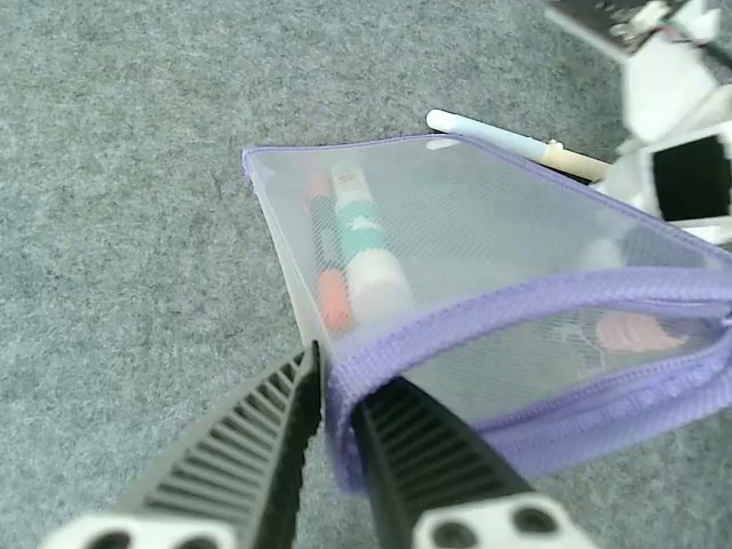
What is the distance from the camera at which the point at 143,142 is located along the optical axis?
28.8 centimetres

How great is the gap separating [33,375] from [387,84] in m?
0.25

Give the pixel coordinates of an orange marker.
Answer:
(331, 299)

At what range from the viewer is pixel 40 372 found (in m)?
0.26

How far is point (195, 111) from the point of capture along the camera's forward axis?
0.965ft

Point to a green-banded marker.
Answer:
[364, 235]

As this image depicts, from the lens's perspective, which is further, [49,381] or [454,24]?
[454,24]

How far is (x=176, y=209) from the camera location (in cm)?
28.4

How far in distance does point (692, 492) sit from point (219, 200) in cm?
31.1

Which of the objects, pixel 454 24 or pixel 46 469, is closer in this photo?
pixel 46 469

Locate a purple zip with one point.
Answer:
(538, 299)

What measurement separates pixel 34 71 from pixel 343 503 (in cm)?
29.1

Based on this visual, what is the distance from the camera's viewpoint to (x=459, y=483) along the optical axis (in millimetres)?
86

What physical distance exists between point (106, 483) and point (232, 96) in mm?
217

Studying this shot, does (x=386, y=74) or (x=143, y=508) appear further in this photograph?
(x=386, y=74)

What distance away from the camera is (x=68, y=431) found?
0.857ft

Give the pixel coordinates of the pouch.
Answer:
[493, 230]

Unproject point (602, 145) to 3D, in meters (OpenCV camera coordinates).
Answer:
(0.146, -0.079, 0.317)

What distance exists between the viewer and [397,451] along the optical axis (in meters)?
0.10

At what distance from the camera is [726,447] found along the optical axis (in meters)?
0.29

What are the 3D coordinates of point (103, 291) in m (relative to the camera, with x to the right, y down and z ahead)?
(-0.138, 0.009, 0.274)
